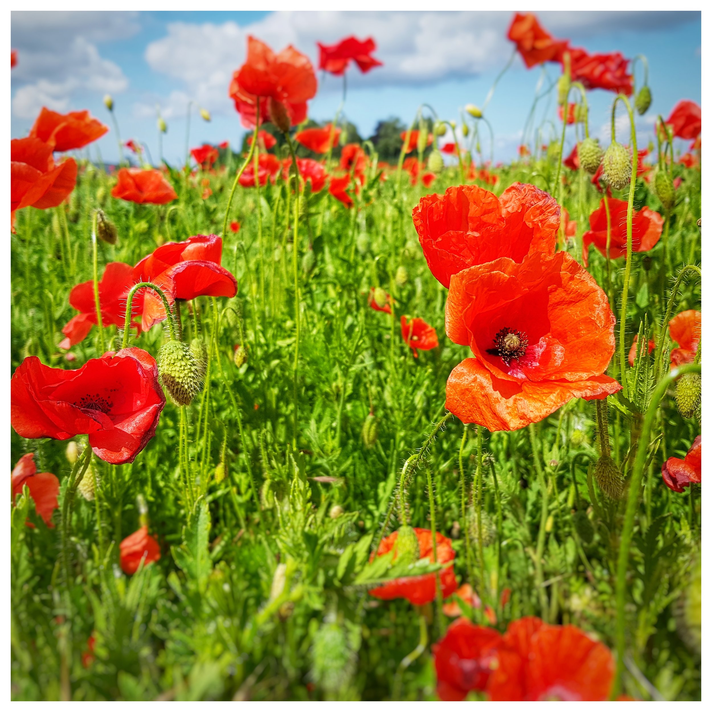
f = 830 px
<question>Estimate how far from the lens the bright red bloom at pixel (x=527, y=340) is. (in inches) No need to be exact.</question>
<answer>11</answer>
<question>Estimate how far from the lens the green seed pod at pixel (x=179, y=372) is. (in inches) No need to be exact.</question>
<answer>11</answer>
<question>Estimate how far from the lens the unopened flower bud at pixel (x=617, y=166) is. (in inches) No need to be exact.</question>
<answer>14</answer>
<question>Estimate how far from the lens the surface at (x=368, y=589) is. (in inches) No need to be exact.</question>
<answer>10</answer>
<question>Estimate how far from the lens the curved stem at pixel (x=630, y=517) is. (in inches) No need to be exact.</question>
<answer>9</answer>
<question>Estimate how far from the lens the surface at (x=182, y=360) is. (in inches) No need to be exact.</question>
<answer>12</answer>
